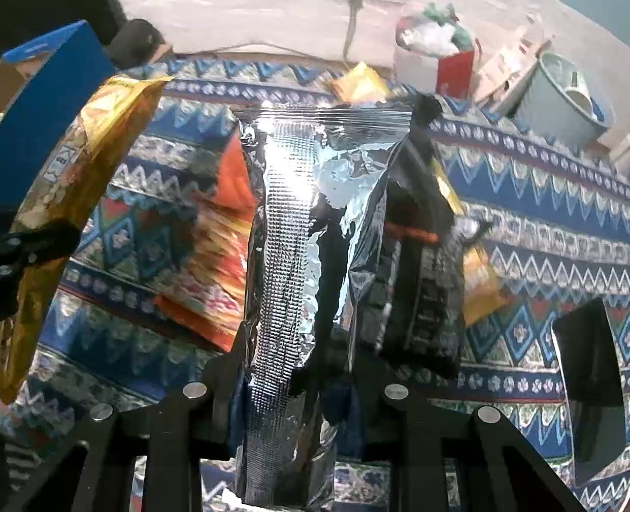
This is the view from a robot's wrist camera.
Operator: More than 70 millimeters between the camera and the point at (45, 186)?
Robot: yes
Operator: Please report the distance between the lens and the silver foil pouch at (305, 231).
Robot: ~76 millimeters
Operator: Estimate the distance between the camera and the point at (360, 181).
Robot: ~76 millimeters
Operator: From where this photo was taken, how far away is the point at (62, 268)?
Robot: ~135 millimeters
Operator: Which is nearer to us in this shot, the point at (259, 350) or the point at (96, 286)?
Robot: the point at (259, 350)
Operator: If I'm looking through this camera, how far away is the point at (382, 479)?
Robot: ~159 millimeters
